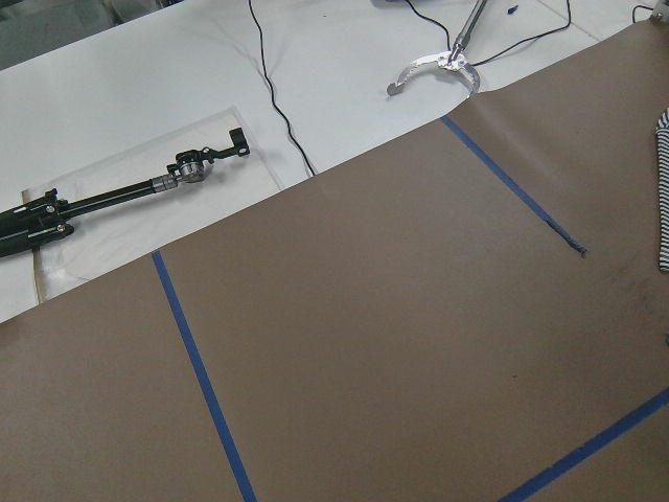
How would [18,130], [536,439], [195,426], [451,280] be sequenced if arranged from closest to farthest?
[536,439]
[195,426]
[451,280]
[18,130]

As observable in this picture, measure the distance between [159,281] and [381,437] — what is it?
295 mm

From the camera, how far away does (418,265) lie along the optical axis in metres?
0.527

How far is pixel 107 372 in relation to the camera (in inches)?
19.49

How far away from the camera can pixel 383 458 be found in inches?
16.78

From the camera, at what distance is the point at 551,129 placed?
0.612 m

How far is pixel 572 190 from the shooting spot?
55.9cm

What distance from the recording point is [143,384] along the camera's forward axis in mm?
485

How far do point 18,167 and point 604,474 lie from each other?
3.030 feet

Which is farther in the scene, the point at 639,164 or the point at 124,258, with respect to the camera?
the point at 124,258

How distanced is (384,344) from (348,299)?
0.062 metres

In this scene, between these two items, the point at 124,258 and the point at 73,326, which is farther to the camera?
the point at 124,258

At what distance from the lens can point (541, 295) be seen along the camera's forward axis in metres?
0.494

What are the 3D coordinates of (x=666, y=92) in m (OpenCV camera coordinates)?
(0.430, -0.210, 0.627)

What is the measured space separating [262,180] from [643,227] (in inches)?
19.93

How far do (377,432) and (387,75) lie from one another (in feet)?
2.077

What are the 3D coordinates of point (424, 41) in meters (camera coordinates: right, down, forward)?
(0.166, -0.393, 0.898)

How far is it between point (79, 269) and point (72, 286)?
0.089ft

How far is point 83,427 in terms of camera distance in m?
0.468

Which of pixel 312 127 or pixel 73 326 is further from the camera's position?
pixel 312 127

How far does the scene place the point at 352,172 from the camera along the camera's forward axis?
606mm

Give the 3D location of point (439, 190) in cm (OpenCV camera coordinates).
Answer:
(12.4, -7.5, 57.7)

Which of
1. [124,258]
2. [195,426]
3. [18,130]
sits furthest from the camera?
[18,130]
